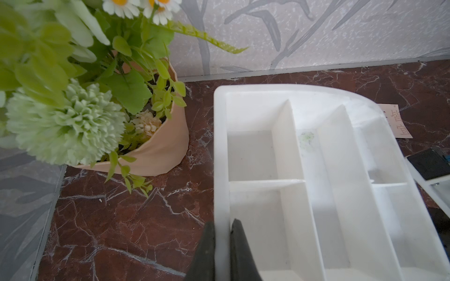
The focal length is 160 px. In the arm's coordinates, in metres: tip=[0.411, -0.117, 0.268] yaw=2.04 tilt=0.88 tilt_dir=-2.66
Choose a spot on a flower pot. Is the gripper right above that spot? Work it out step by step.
Flower pot: pixel (161, 152)
Going straight down, the gripper lands at: (224, 228)
Offset right in the image ≈ -0.098 m
Offset up in the image ≈ 0.089 m
Image right, in the arm's axes = (cos(yaw), sin(yaw)) = (cos(2.04), sin(2.04)) = (-0.452, 0.892)
Image up, in the arm's axes = (-sin(yaw), cos(yaw)) = (-0.892, -0.452)
Move = offset right × image right + offset up × image up = -0.098 × (-0.452, 0.892) + 0.089 × (-0.892, -0.452) = (-0.035, -0.128) m
Target = tip + move = (0.411, -0.117) + (-0.035, -0.128) = (0.376, -0.245) m
Distance to move = √((-0.035)² + (-0.128)²) = 0.133 m
Lined up (within 0.02 m)? 0.133 ≥ 0.02, so no
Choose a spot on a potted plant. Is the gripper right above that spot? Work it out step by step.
Potted plant: pixel (92, 93)
Going straight down, the gripper lands at: (224, 228)
Offset right in the image ≈ -0.093 m
Offset up in the image ≈ 0.081 m
Image right, in the arm's axes = (cos(yaw), sin(yaw)) = (cos(2.04), sin(2.04)) = (-0.452, 0.892)
Image up, in the arm's axes = (-sin(yaw), cos(yaw)) = (-0.892, -0.452)
Move = offset right × image right + offset up × image up = -0.093 × (-0.452, 0.892) + 0.081 × (-0.892, -0.452) = (-0.030, -0.120) m
Target = tip + move = (0.411, -0.117) + (-0.030, -0.120) = (0.381, -0.237) m
Distance to move = √((-0.030)² + (-0.120)²) = 0.124 m
Lined up (within 0.02 m)? 0.124 ≥ 0.02, so no
